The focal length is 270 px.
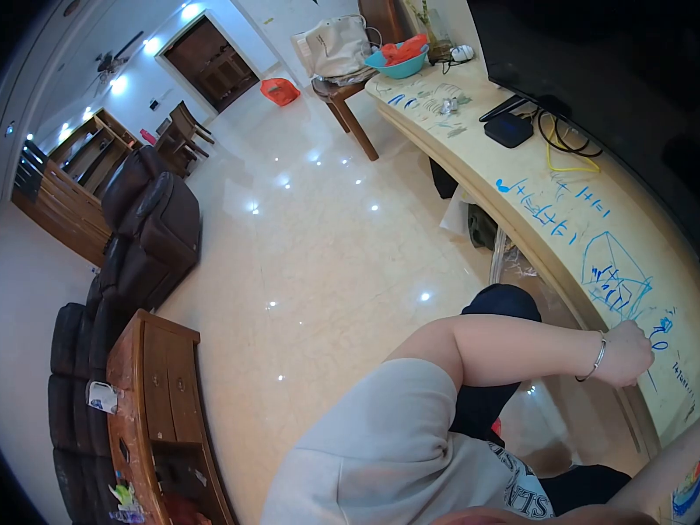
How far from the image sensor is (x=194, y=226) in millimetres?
1866

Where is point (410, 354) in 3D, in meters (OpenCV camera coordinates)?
(0.064, 0.099, 0.273)

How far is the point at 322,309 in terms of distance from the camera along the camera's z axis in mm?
1085

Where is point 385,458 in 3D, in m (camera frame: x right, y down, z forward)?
(0.020, 0.126, 0.137)

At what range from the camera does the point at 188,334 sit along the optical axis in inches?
54.91

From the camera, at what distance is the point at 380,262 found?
1064mm

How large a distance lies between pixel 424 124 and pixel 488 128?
0.628 ft

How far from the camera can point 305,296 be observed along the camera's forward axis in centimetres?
116.0

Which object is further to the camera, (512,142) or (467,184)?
(467,184)

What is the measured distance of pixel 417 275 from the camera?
960 millimetres

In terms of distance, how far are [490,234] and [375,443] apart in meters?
0.815

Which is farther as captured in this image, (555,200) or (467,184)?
(467,184)

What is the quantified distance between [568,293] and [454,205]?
1.866ft

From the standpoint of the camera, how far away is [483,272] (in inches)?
32.95

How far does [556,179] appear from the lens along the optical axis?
0.399 m

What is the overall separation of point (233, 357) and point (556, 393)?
1361mm

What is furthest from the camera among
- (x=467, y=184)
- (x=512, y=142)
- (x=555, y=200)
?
(x=467, y=184)

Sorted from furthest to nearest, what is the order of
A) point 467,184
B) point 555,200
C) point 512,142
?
point 467,184, point 512,142, point 555,200

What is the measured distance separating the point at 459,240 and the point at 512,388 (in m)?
0.659

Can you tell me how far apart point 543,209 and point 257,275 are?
131.1 cm

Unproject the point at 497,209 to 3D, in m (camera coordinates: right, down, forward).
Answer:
(0.340, -0.125, 0.549)

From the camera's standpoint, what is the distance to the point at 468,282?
848 mm
